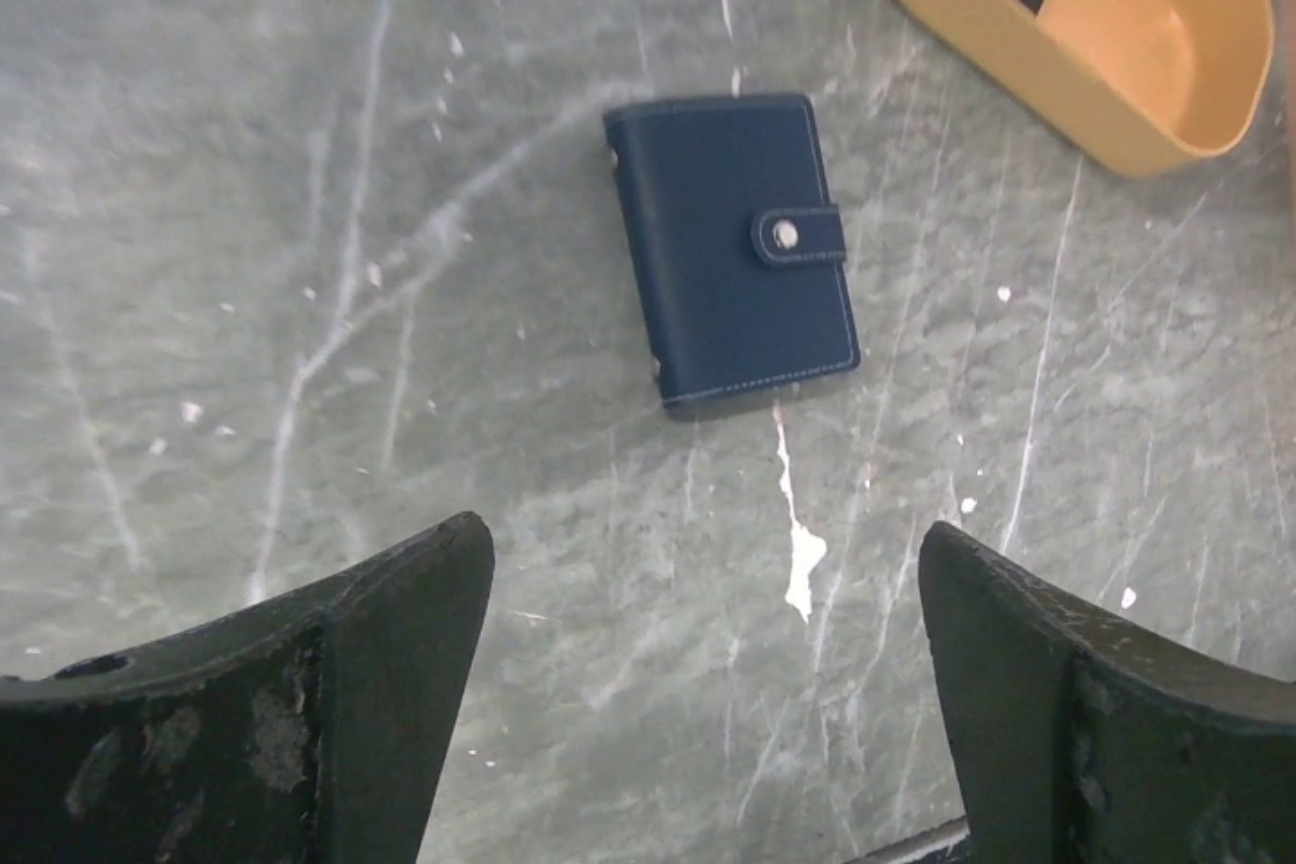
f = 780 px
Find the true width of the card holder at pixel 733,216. 3 inches
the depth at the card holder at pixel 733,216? 11 inches
